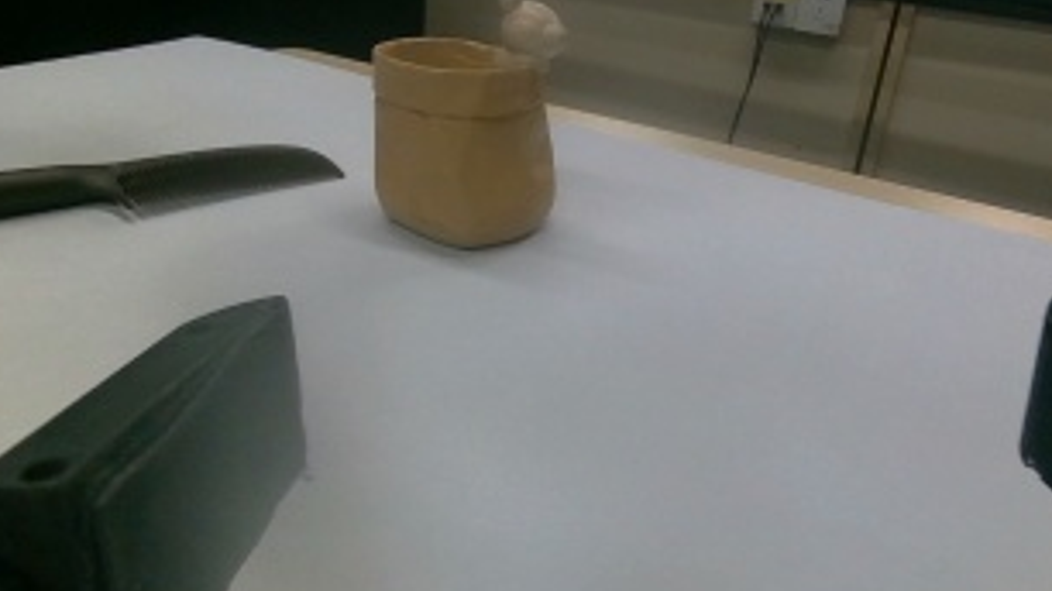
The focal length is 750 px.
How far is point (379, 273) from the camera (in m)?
0.31
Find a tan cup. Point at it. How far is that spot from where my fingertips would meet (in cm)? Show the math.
Where the fingertips would meet: pixel (652, 314), depth ≈ 11.2 cm
Tan cup: pixel (465, 156), depth ≈ 31.4 cm
Ahead = object depth - fingertip depth = 31.4 - 11.2 = 20.2 cm
Right of the fingertips ≈ -6.2 cm
Down from the fingertips ≈ -5.4 cm
Straight-line distance = √(ahead² + right² + down²) = √(20.2² + (-6.2)² + (-5.4)²) = 21.8 cm
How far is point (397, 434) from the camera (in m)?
0.22
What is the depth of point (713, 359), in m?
0.27
